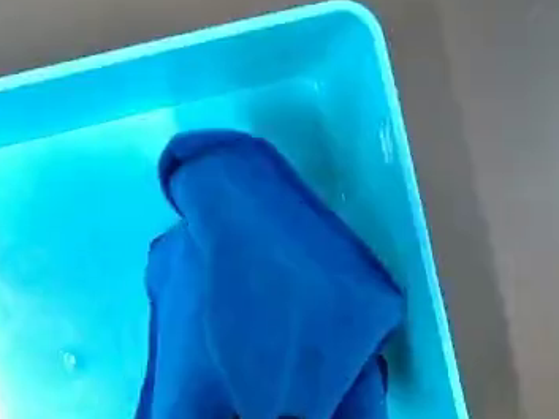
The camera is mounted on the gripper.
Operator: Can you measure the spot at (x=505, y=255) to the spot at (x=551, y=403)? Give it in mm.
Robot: 91 mm.
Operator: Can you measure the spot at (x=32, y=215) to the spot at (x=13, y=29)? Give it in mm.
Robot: 90 mm.
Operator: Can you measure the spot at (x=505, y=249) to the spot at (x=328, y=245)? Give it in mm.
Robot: 183 mm.
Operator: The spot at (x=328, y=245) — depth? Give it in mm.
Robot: 184 mm.
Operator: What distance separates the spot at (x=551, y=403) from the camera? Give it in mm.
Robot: 338 mm.
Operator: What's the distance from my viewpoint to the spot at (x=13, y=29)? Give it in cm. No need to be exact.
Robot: 30 cm.
